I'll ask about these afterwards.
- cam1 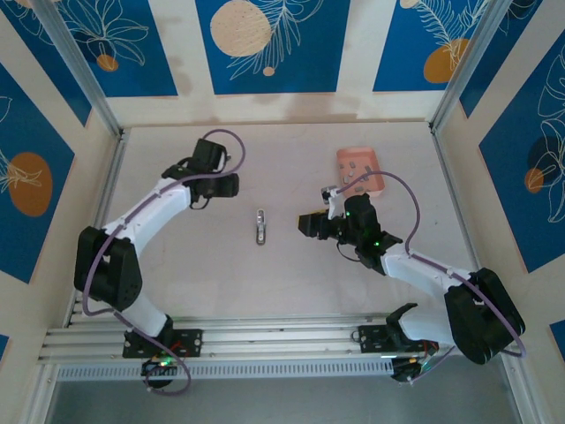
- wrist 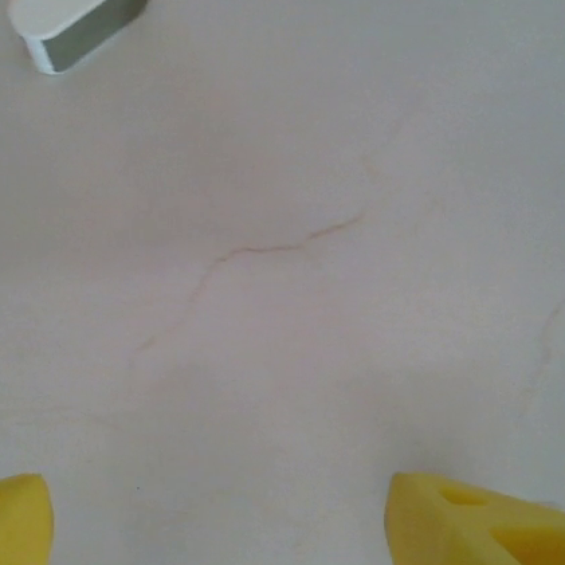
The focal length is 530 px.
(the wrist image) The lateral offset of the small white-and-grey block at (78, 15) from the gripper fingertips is 2.4 inches to the left.
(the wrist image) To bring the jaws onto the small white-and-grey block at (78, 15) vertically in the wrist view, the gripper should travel 3.4 inches up.
